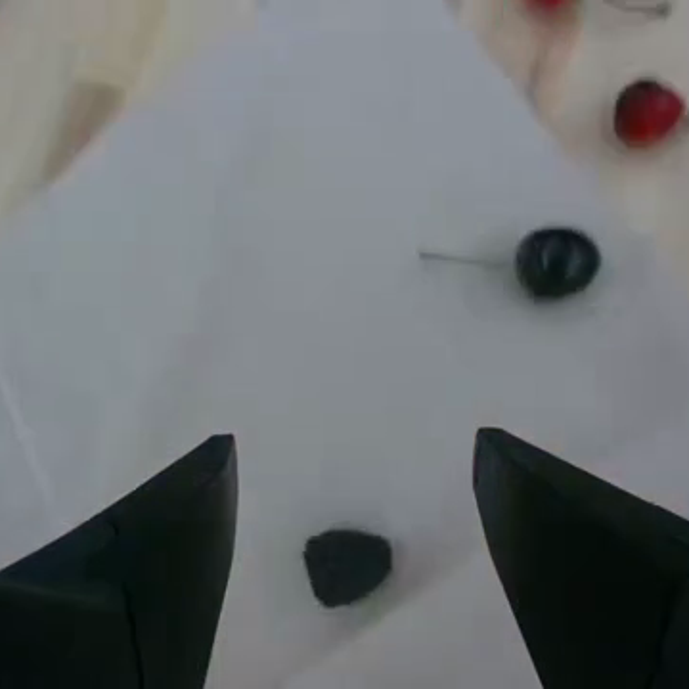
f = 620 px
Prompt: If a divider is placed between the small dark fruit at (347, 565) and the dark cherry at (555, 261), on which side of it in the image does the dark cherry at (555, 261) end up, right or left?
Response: Right

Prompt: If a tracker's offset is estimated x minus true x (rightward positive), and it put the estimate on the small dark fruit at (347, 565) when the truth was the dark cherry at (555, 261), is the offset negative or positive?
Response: Negative

